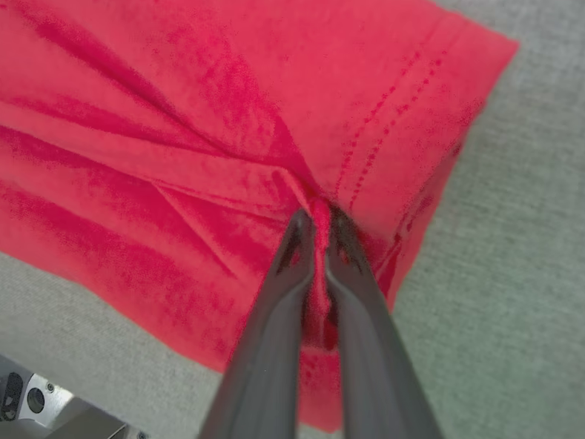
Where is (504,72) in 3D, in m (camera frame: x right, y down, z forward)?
(0.056, -0.039, 0.089)

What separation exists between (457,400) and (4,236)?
16.8 cm

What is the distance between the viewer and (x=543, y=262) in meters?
0.09

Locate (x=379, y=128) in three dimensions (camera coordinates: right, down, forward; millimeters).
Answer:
(22, -24, 91)

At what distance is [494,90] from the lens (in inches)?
3.56

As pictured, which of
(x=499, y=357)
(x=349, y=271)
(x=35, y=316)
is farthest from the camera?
(x=35, y=316)

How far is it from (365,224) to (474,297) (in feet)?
0.13

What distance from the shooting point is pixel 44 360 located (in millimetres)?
156

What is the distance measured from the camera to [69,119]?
4.79 inches

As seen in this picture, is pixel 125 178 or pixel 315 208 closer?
pixel 315 208

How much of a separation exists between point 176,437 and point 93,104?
12.6 cm

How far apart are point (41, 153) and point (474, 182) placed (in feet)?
0.47

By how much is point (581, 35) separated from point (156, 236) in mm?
136

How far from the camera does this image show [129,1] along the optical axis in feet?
0.36

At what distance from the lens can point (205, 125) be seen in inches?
4.30

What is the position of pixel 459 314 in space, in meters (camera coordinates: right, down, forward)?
(0.047, 0.027, 0.102)

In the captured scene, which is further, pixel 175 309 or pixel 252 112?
pixel 175 309

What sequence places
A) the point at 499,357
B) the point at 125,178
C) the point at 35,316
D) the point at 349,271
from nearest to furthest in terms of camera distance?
1. the point at 349,271
2. the point at 499,357
3. the point at 125,178
4. the point at 35,316

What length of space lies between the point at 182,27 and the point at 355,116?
0.06m

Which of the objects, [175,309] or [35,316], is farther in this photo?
[35,316]

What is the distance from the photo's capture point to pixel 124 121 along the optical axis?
0.385ft

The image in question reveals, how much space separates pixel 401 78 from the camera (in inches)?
3.53

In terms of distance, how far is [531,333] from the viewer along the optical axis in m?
0.10
